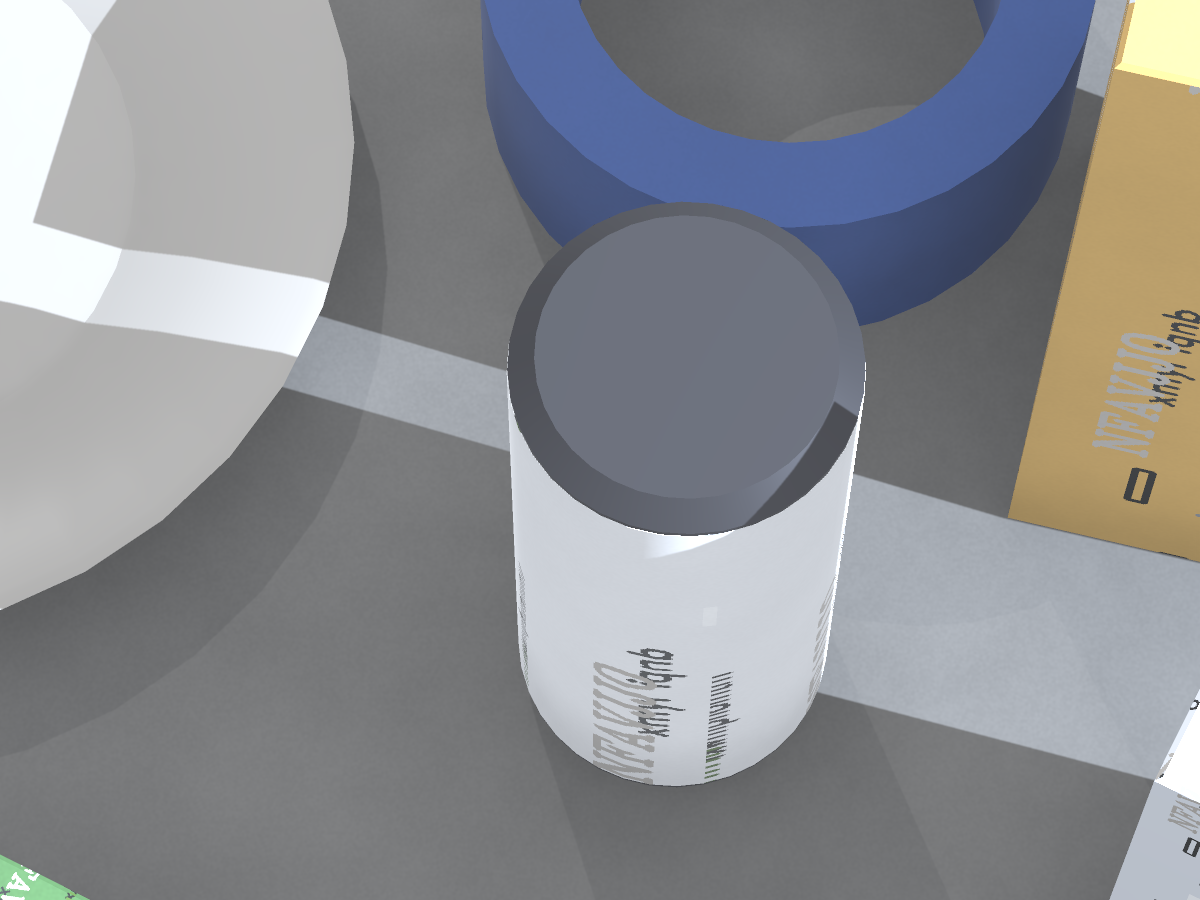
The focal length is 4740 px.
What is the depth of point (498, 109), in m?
0.84
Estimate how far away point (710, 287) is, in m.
0.70
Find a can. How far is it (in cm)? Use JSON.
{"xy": [680, 487], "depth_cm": 69.0}
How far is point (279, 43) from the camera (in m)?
0.85
